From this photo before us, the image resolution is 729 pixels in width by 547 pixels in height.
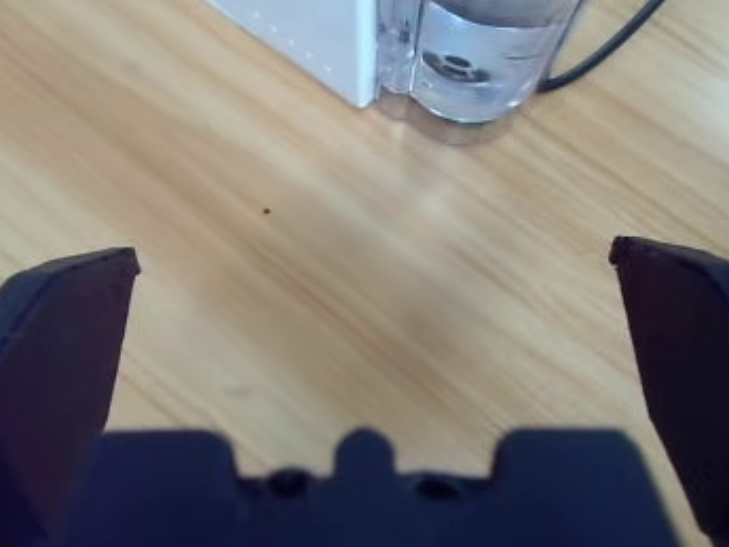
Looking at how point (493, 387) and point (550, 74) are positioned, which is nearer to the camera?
point (493, 387)

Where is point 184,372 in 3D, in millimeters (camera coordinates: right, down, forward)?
(-85, 47, 297)

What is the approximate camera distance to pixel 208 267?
31.1 cm

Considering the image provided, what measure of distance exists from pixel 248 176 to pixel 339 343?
0.099 m

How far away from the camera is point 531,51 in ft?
0.844

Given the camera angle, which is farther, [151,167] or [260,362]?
[151,167]

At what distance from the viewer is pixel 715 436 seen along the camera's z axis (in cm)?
8.7

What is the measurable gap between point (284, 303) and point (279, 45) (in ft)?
0.451

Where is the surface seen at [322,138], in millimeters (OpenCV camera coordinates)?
(-22, -71, 330)

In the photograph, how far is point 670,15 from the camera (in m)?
0.350

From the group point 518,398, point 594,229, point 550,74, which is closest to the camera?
point 518,398

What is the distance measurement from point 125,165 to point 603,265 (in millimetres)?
248

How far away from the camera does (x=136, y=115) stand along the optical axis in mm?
333

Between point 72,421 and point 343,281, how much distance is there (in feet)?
0.719

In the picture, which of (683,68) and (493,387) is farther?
(683,68)

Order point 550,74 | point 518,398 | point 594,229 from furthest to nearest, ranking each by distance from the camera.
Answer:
1. point 550,74
2. point 594,229
3. point 518,398

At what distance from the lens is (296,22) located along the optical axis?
30.0cm

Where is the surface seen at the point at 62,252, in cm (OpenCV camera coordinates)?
(-15.1, -1.1, 31.3)

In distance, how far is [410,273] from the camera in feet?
1.019

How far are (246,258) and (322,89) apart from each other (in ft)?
0.333

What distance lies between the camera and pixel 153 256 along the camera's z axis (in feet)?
1.024

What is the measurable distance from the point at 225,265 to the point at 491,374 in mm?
140

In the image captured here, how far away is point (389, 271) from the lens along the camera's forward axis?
0.311 meters
